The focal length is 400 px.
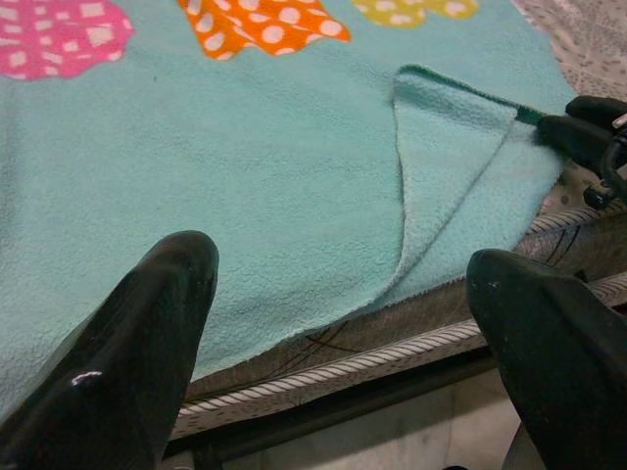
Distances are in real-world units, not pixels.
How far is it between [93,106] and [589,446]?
30.0 cm

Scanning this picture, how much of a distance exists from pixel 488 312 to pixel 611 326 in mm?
29

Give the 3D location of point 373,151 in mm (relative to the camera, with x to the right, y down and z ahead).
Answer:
(36, -54, 258)

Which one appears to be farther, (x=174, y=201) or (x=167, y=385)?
(x=174, y=201)

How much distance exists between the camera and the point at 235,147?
25.1cm

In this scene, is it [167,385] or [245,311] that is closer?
[167,385]

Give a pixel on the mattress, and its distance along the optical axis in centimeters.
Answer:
(323, 372), 24.5 centimeters

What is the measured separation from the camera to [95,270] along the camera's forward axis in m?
0.197

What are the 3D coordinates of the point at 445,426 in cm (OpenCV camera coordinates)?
(18.5, 28.0, 57.8)

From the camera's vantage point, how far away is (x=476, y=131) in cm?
27.7

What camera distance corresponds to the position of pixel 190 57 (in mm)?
302

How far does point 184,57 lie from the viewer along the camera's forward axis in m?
0.301

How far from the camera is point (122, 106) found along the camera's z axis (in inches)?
10.39

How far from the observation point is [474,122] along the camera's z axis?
28.2 cm

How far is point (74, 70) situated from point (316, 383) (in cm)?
27.2

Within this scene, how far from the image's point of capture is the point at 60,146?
9.41 inches

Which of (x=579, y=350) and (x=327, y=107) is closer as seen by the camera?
(x=579, y=350)

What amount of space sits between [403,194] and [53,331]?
0.634 ft
